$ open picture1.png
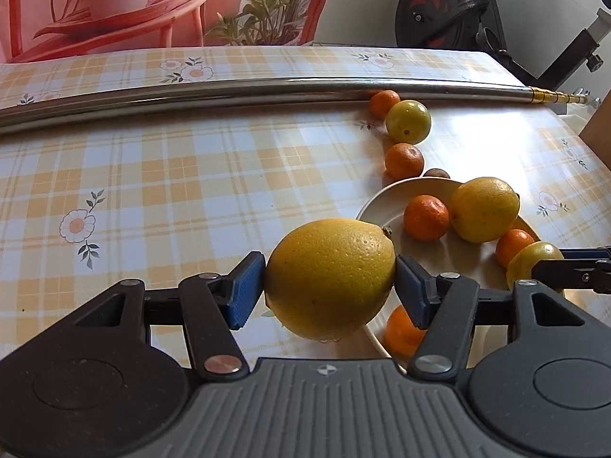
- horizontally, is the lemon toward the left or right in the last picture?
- Right.
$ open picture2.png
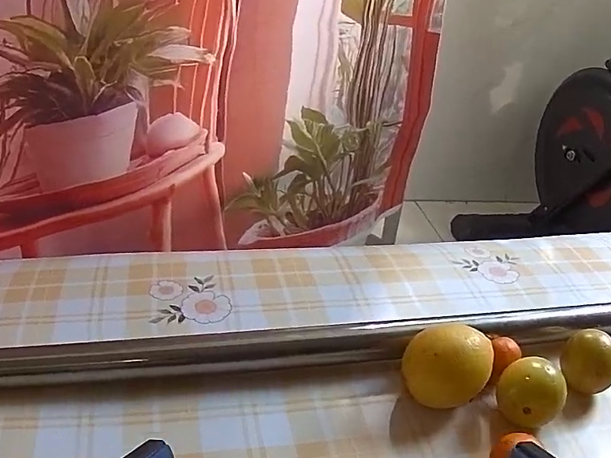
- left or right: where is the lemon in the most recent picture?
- Right.
